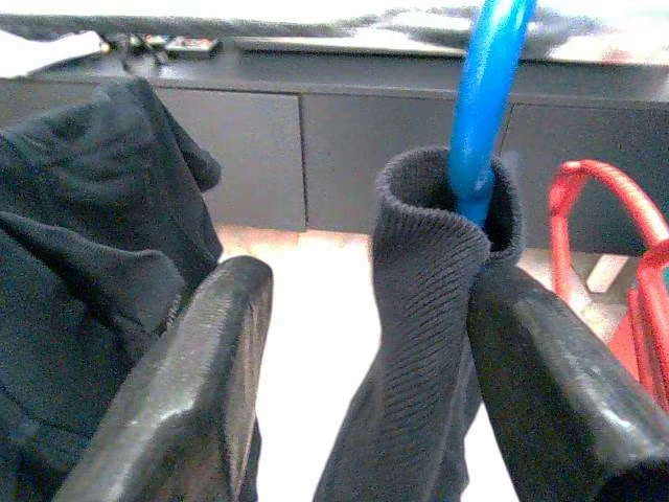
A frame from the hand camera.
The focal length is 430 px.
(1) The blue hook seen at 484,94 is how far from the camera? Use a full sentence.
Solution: The distance from the camera to the blue hook seen at 484,94 is 8 centimeters.
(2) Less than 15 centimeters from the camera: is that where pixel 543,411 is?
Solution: yes
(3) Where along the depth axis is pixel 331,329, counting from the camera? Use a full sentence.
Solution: Pixel 331,329 lies at roughly 99 centimeters from the camera.
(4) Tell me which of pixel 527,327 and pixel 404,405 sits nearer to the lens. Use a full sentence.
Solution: Of pixel 527,327 and pixel 404,405, the camera is closer to pixel 527,327.
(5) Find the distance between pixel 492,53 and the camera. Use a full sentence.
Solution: The distance from the camera to pixel 492,53 comes out to 7 centimeters.
